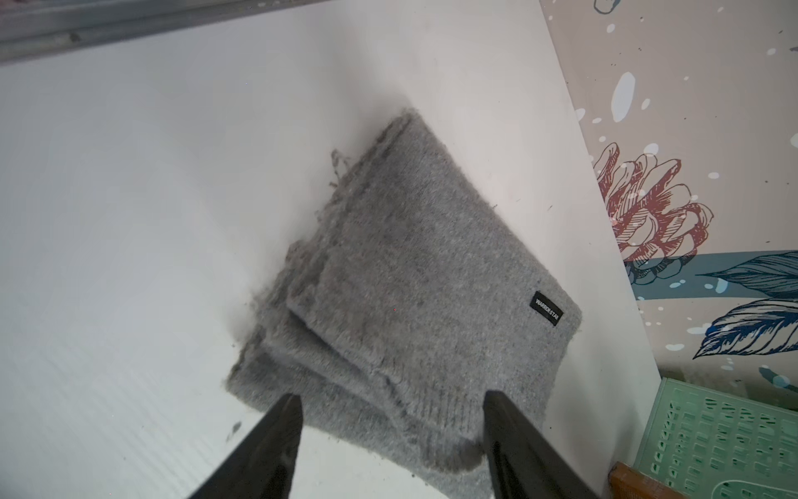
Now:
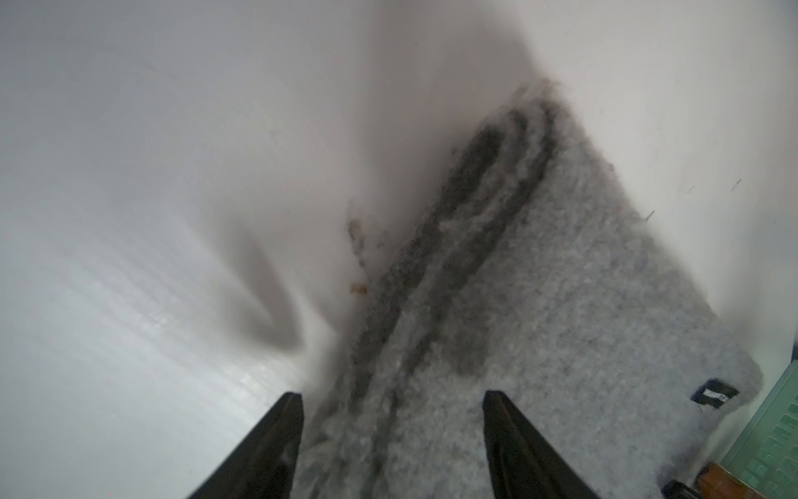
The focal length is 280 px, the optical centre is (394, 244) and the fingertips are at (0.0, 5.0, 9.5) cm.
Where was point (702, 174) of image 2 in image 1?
[523, 194]
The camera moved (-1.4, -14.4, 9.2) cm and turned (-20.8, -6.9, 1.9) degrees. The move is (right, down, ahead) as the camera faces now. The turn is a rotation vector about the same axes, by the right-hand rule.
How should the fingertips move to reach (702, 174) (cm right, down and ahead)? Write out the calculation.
In image 1: (523, 194)
Lens distortion: small
Without the rotation = (523, 194) rotated by (20.8, 6.9, -1.9) degrees = (588, 61)
Parallax in x = 588 - 702 = -114 px
Pixels from centre = 588 - 394 = 194 px
Depth = (focal length * move right - pixels from centre * move ahead) / parallax = (280 * (-1.4) - 194 * 9.2) / (-114) = (-392 - 1784.8) / (-114) = -2176.8 / (-114) = 19.1 cm
Right of the camera: about 21.1 cm
Down from the camera: about -4.4 cm
From the fingertips = (right, down, depth) - fingertips = (21.1, -4.4, 19.1) - (0.0, 5.0, 9.5) = (21.1, -9.4, 9.6) cm
Between the fingers? no
